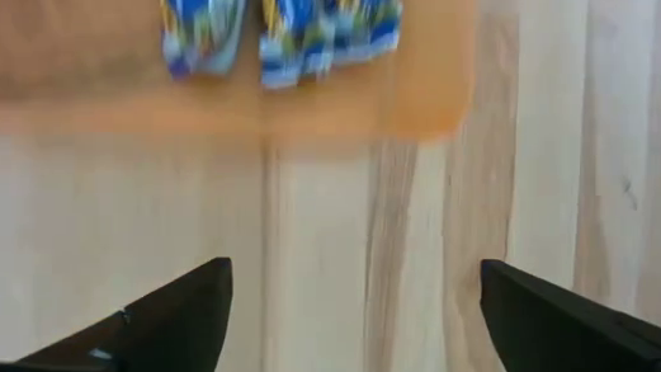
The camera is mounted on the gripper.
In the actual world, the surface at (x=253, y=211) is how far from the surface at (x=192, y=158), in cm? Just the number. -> 4.3
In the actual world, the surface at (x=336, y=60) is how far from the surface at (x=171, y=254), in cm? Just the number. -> 13.5
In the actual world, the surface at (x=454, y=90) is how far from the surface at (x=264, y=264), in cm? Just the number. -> 15.2
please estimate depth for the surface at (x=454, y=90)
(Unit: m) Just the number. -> 0.251
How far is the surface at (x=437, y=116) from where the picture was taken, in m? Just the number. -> 0.248
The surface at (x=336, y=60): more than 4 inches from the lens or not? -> Yes
